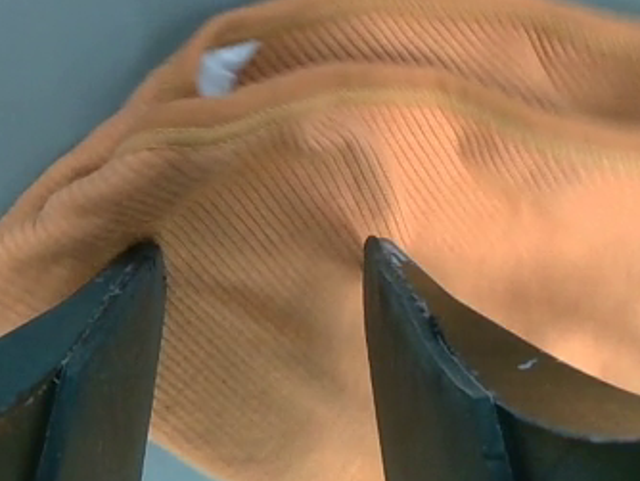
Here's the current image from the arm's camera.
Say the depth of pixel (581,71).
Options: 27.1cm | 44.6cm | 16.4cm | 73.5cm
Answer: 16.4cm
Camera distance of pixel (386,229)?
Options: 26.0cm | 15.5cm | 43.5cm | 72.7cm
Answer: 15.5cm
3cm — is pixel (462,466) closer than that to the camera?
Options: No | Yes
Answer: No
